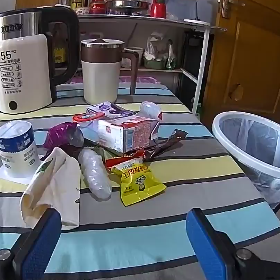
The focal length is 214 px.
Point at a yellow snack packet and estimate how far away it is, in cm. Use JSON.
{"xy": [140, 180], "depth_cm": 23.5}
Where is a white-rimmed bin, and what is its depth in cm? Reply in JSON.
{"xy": [264, 151], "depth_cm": 46.8}
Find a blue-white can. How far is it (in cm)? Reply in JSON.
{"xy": [17, 147], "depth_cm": 22.7}
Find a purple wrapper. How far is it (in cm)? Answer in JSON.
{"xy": [62, 135], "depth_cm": 26.4}
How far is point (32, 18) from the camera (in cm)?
32.5
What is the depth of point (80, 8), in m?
1.03
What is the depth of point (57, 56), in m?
1.17
